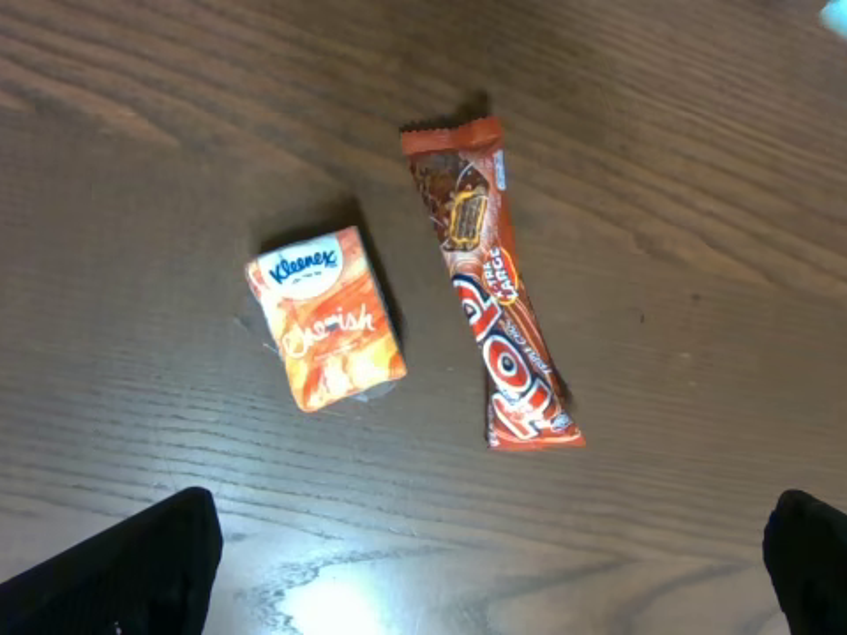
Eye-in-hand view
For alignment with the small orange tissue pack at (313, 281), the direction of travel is left.
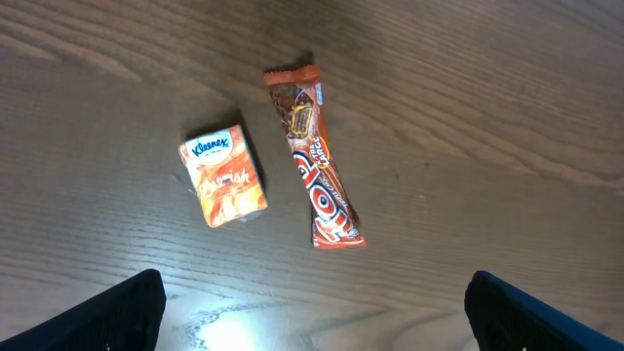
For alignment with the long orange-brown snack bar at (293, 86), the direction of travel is left.
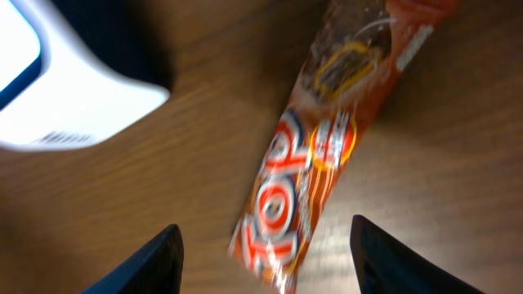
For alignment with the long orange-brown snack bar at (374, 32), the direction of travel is right.
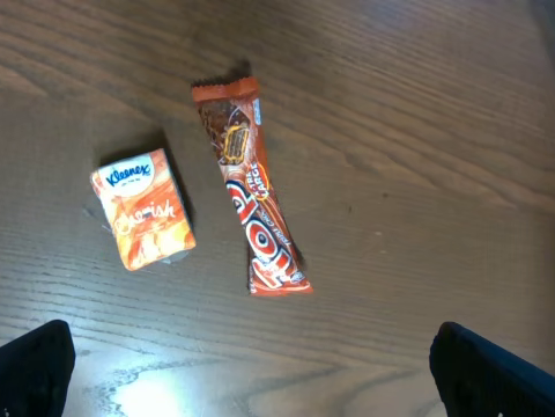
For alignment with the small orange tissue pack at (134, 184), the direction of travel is left.
